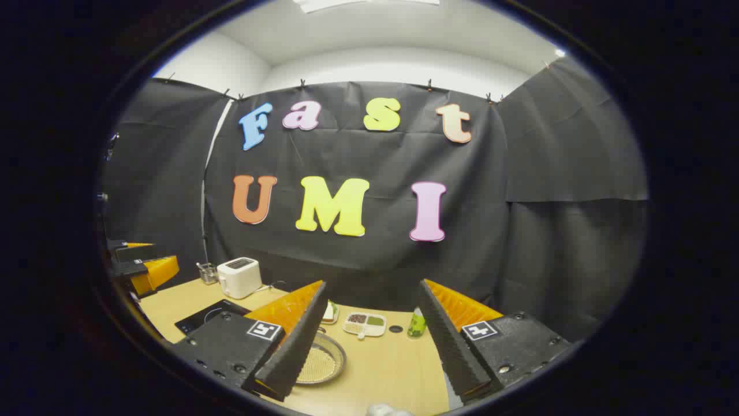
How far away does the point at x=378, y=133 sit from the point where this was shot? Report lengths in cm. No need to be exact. About 93 centimeters.
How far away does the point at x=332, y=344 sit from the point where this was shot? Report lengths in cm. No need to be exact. About 44 centimeters.
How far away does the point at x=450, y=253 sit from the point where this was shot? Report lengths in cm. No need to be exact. About 84 centimeters.
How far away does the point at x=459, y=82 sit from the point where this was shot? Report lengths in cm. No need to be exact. About 88 centimeters.
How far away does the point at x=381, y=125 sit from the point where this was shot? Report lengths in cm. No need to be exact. About 94 centimeters.
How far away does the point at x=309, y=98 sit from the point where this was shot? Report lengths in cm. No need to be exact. About 94 centimeters.
